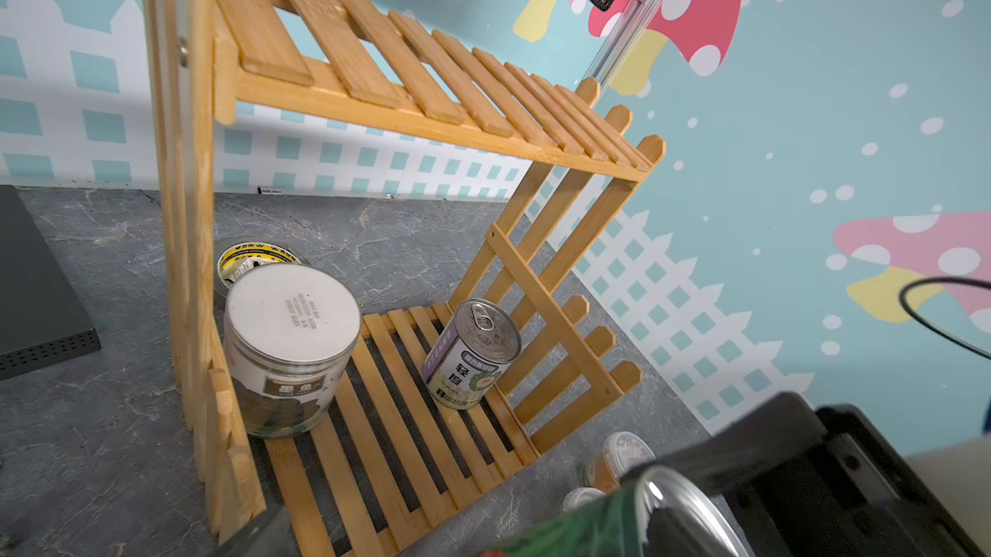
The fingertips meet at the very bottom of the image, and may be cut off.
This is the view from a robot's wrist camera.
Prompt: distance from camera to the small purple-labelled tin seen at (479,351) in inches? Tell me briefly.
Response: Close to 13.4 inches.

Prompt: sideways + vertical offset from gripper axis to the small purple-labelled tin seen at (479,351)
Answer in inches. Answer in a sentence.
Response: The gripper should go 0.6 inches to the right and 3.4 inches down.

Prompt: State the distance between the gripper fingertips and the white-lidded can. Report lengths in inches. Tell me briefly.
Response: approx 7.5 inches

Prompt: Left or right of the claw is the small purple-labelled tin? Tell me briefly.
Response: Should be right.

